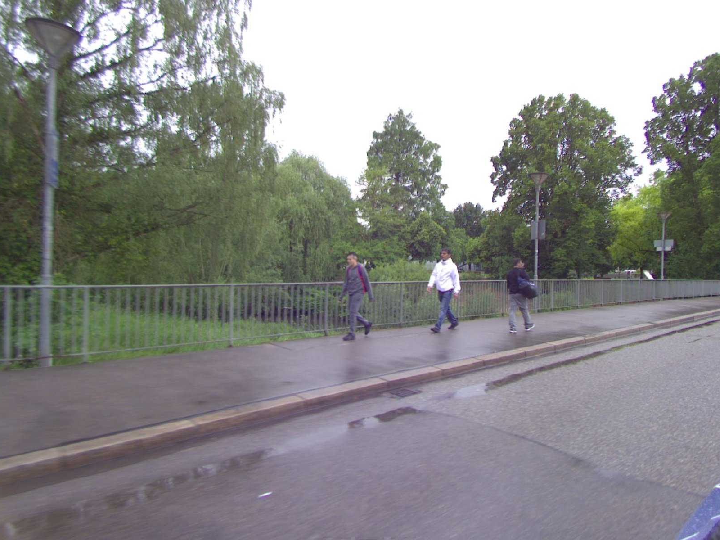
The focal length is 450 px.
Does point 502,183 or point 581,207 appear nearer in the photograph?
point 581,207

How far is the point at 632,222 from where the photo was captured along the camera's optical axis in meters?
56.3

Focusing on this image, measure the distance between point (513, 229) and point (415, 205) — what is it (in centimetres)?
2429

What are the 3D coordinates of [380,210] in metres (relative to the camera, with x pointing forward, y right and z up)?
(63.33, 2.98, 8.13)

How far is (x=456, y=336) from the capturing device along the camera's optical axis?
8808 mm

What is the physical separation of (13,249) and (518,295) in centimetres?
1804

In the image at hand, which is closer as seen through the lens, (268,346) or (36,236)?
(36,236)

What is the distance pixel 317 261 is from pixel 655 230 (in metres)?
41.7

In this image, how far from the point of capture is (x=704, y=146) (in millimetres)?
44578

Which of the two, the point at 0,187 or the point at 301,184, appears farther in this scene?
the point at 301,184

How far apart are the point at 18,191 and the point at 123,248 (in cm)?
409

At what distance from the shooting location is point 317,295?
8.50m

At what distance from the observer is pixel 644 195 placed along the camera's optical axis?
66.8 metres

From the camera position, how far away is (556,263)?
149 feet

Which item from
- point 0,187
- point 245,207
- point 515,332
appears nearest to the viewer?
point 515,332

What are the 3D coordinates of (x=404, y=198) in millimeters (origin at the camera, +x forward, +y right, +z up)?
(74625, 7471, 11550)

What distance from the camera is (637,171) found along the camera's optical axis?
48.3 meters

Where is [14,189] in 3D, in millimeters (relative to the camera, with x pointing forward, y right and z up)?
(17178, -13048, 2949)

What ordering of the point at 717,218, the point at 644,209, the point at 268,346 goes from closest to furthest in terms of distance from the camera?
1. the point at 268,346
2. the point at 717,218
3. the point at 644,209

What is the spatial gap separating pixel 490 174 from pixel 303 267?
88.4ft

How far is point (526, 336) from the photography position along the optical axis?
8873 mm

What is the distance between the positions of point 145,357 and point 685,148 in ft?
157

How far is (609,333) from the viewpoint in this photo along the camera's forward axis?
384 inches
